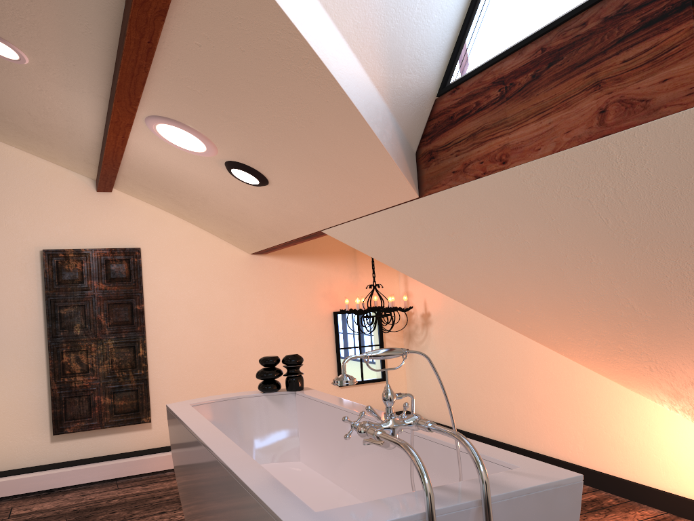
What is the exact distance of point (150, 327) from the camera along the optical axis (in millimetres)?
4471

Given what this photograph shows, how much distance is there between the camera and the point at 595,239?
1896 mm

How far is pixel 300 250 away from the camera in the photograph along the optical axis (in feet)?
16.4

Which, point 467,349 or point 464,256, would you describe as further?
point 467,349

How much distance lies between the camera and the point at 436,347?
4.87 meters

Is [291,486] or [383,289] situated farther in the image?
[383,289]

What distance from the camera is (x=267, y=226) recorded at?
384cm

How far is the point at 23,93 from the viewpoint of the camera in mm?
3023

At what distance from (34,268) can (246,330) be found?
1.57 m

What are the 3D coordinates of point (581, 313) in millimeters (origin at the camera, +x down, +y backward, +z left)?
(108, -2224, -867)

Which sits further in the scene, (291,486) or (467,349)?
(467,349)

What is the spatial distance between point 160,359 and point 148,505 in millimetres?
1183

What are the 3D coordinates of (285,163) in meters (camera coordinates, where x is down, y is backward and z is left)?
(-0.55, -2.70, 0.28)

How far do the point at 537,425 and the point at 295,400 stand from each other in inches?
63.3

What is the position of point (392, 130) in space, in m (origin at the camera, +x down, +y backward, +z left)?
(-0.58, -2.26, -0.17)

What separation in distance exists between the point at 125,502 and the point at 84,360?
108 centimetres

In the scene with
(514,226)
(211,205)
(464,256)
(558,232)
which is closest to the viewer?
(558,232)

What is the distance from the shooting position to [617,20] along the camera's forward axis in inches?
61.8

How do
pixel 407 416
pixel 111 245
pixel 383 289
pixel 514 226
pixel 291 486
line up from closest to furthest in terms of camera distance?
1. pixel 407 416
2. pixel 514 226
3. pixel 291 486
4. pixel 111 245
5. pixel 383 289

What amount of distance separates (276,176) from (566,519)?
6.46 ft

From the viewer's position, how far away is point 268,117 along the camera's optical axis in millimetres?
2333

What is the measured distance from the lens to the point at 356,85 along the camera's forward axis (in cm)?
202

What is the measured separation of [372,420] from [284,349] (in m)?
2.43
